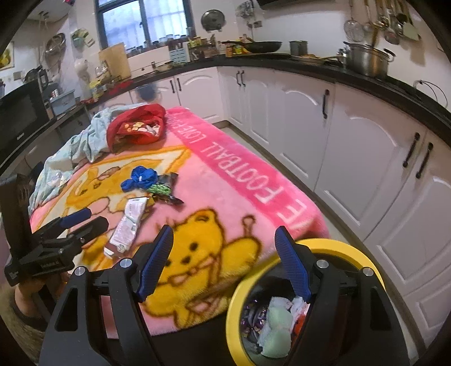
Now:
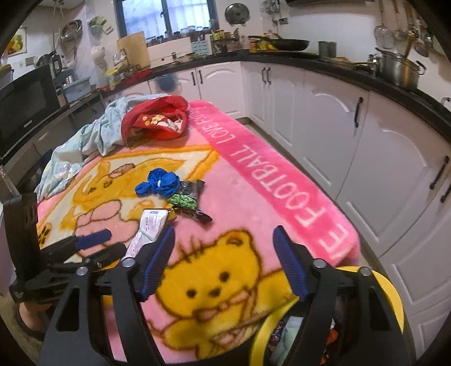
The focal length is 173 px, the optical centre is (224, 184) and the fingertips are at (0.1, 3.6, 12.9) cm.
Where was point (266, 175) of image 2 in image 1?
[231, 164]
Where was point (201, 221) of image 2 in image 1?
[174, 204]
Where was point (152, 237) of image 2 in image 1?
[135, 220]
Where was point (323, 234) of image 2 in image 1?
[281, 208]
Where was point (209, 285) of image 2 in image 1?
[181, 255]
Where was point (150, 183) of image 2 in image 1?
[133, 179]
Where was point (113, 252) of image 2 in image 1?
[95, 226]
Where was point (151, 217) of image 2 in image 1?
[133, 203]
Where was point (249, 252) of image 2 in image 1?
[214, 226]
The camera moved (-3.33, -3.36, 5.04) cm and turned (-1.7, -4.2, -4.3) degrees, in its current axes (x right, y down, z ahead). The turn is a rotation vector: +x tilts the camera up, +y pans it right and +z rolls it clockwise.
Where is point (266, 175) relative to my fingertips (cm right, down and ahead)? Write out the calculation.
Same point in image 1: (231, 164)
Lens distortion: small
Corrected for the turn = (231, 164) rotated by (1.7, 4.2, 4.3) degrees = (245, 160)
Disparity in x = 245 − 266 = -21 px
Pixels from centre = 245 − 224 = 21 px
Depth = (focal length × move right − pixels from centre × move ahead) ÷ disparity = (173 × (-3.33) − 21 × 5.04) ÷ (-21) = (-576.09 − 105.84) ÷ (-21) = -681.93 ÷ (-21) = 32.5 cm
Right of the camera ≈ 8.2 cm
Down from the camera ≈ -1.8 cm
Offset = (right, down, depth) − fingertips = (8.2, -1.8, 32.5) − (0.1, 3.6, 12.9) = (8.1, -5.4, 19.6) cm
Would the fingertips close on that exact spot? no
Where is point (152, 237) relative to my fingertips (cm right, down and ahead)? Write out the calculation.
Same point in image 1: (135, 220)
Lens distortion: too large to triangulate
Depth by eye ≈ 22.2 cm
Right of the camera ≈ -10.1 cm
Down from the camera ≈ 7.4 cm
Offset = (right, down, depth) − fingertips = (-10.1, 7.4, 22.2) − (0.1, 3.6, 12.9) = (-10.2, 3.8, 9.3) cm
Would the fingertips close on that exact spot? no
